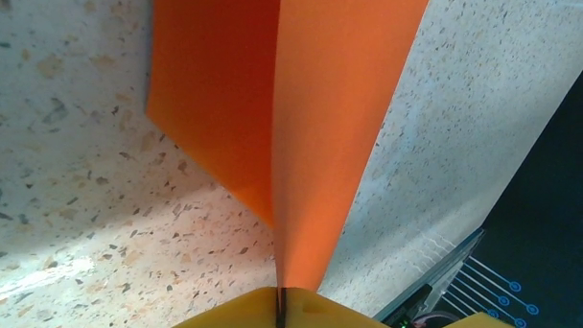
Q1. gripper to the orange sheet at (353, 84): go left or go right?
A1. right

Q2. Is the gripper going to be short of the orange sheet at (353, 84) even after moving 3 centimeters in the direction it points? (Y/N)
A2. Y.

